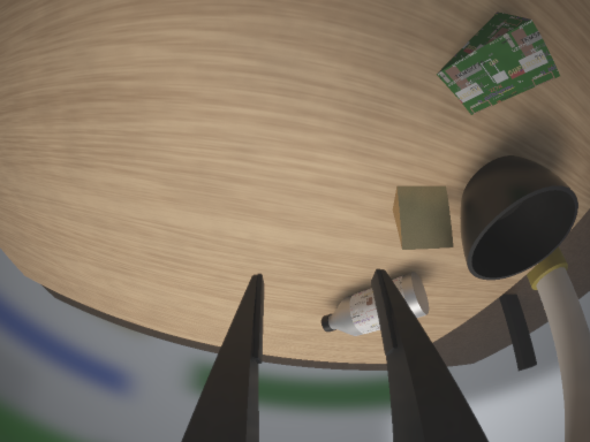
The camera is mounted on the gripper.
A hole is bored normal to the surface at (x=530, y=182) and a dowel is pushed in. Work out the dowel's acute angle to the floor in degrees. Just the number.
5
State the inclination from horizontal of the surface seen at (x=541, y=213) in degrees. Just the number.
73
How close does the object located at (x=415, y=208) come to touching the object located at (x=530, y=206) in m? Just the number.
0.010
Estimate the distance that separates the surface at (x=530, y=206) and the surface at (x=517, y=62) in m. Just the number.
0.190
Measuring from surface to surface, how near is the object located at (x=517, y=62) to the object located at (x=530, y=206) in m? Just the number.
0.056
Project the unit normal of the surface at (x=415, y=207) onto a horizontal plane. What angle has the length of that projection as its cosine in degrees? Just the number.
31
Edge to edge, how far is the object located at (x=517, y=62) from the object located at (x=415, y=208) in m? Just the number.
0.080
